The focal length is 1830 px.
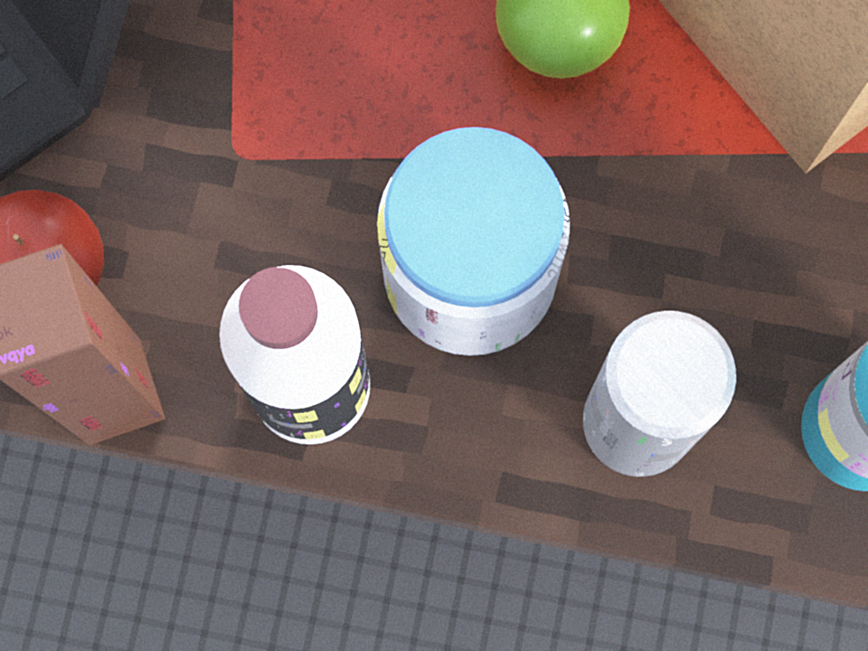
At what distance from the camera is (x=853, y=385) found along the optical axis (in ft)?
2.506

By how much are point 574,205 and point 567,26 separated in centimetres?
9.1

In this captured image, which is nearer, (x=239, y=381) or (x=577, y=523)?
(x=239, y=381)

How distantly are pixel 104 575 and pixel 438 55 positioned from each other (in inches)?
27.64

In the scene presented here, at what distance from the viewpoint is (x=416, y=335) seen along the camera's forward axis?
0.877 meters

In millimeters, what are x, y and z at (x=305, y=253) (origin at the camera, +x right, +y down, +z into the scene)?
(-63, -35, 893)

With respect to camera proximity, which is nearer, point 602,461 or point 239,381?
point 239,381

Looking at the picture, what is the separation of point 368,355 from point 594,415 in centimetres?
12.6

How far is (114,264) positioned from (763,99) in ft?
1.064

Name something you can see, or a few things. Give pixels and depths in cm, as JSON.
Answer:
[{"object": "bottle", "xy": [297, 353], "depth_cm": 72.5}, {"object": "box", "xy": [71, 349], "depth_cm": 69.3}]

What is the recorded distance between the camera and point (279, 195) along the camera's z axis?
89.9cm

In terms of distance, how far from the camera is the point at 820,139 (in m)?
0.854

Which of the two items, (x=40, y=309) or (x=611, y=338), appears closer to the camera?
(x=40, y=309)

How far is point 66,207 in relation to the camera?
0.849 m

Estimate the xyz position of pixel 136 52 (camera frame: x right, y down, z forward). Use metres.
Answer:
(-0.148, -0.136, 0.914)

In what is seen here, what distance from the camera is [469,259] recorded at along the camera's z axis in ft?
2.552

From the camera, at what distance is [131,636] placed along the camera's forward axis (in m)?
1.460

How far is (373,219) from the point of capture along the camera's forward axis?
0.896 metres
